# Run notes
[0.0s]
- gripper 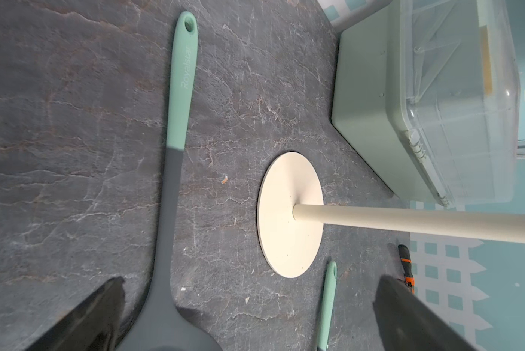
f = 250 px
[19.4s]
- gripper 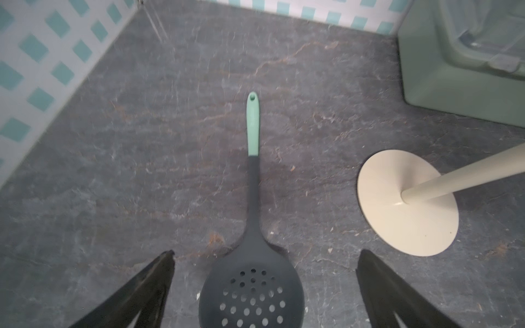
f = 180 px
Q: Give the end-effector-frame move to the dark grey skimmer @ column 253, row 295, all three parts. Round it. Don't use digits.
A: left by one centimetre; down by thirteen centimetres; forward by six centimetres
